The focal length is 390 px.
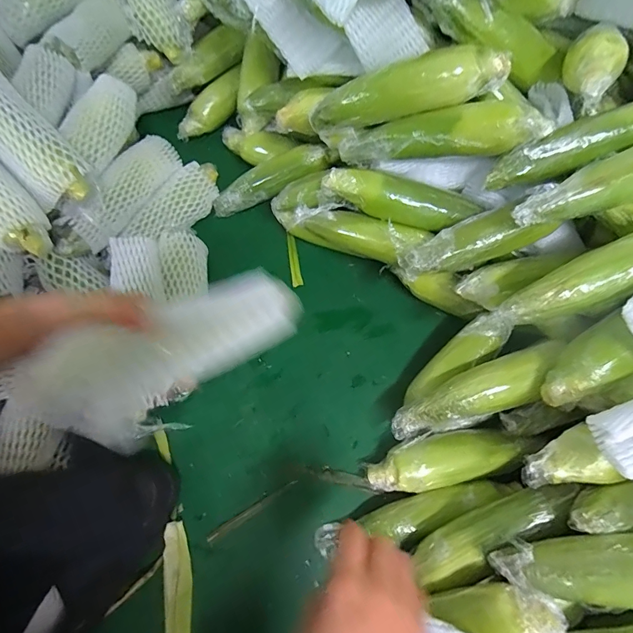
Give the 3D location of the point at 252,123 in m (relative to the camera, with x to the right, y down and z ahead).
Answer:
(-0.104, -0.313, 0.640)

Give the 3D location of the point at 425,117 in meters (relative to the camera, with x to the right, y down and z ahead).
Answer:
(0.131, -0.240, 0.475)

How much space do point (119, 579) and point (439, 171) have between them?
2.067 ft

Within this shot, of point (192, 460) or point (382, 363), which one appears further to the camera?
point (382, 363)

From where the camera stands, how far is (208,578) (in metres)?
0.469

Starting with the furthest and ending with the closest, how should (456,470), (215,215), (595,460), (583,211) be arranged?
(215,215) > (456,470) > (583,211) > (595,460)

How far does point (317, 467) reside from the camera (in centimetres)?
51.9

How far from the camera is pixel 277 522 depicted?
0.496m

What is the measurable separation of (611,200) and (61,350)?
0.537m

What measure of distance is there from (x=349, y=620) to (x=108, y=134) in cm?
61.1

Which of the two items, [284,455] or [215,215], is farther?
[215,215]

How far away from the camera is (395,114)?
478mm

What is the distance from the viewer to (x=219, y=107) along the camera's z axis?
27.40 inches

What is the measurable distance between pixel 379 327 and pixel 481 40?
1.236ft

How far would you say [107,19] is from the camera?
0.590 metres

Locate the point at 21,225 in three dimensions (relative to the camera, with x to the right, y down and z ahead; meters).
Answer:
(-0.338, -0.105, 0.453)

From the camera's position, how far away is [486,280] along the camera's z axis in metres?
0.494

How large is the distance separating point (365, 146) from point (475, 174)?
15.9cm

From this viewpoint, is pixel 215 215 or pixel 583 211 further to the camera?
pixel 215 215

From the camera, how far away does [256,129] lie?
655 mm

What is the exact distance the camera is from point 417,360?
57.4 centimetres

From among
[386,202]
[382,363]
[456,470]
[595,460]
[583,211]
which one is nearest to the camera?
[595,460]

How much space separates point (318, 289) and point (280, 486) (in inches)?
11.24
